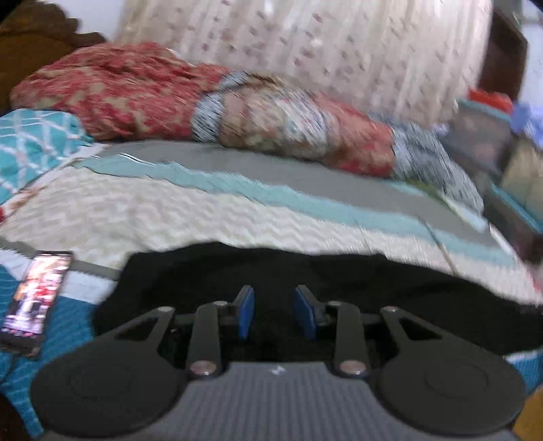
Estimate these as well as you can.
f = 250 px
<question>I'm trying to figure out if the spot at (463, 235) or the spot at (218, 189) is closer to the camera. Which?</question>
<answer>The spot at (218, 189).</answer>
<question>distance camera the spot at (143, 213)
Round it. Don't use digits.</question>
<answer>Thirty-six centimetres.</answer>
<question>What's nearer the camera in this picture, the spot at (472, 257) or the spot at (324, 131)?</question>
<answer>The spot at (472, 257).</answer>
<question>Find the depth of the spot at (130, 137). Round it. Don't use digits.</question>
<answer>Sixty centimetres.</answer>
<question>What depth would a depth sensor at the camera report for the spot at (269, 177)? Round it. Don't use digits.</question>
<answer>Fifty-nine centimetres.</answer>
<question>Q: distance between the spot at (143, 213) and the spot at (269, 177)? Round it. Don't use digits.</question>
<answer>Thirty-two centimetres.</answer>
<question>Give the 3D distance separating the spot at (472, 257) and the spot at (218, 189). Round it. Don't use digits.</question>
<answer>Sixty-five centimetres.</answer>
